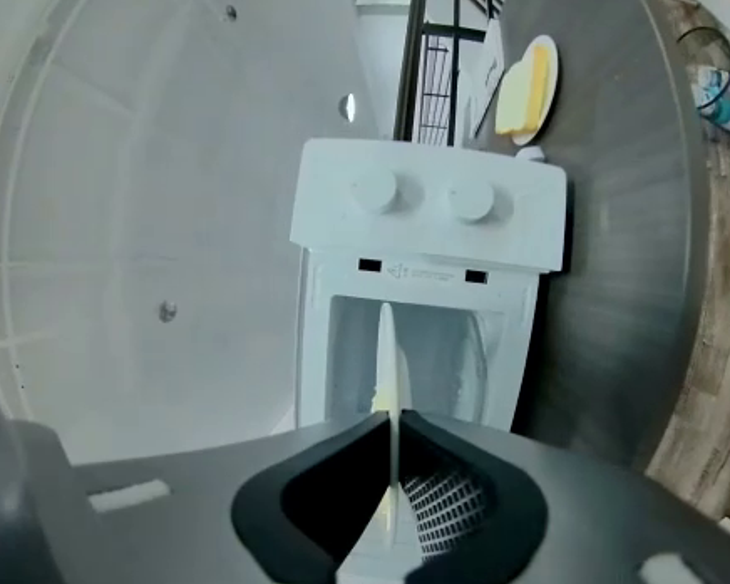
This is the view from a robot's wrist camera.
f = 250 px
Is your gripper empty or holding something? It is holding a thin white plate-like object, seen edge-on.
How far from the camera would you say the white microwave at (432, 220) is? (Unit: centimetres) 19.9 centimetres
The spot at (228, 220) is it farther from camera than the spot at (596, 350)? yes
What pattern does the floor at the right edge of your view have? It has a brownish wood-grain plank pattern.
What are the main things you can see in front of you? I can see a white appliance with two knobs, a plate with yellow items on it, a dark grey tabletop, a pale wall, a black rack and my own gripper holding a white plate-like object.
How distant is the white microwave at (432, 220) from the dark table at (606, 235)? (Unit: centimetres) 14.7 centimetres
